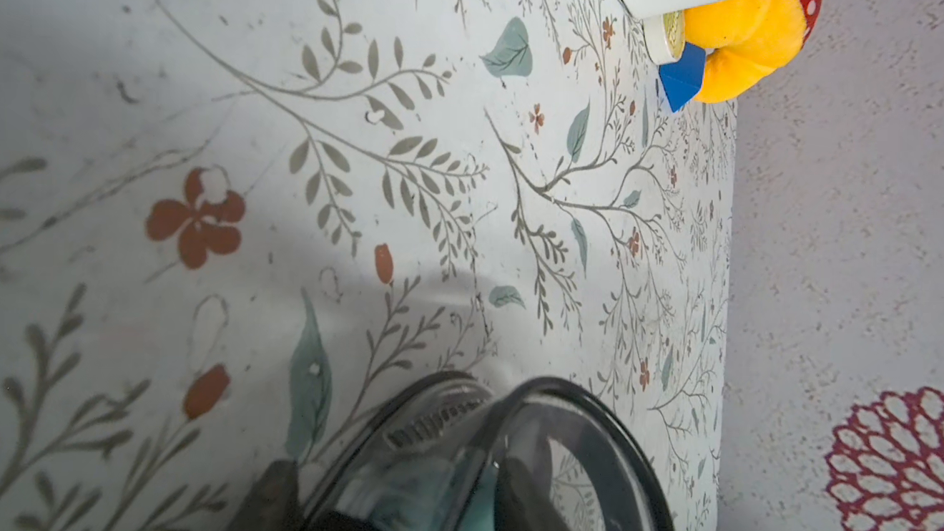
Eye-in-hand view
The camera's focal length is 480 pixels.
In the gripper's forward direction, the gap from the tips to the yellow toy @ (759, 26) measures 25 cm.
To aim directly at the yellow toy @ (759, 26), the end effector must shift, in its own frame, up.
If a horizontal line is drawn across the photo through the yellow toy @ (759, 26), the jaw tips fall below it.
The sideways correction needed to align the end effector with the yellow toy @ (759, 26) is 22 cm right.
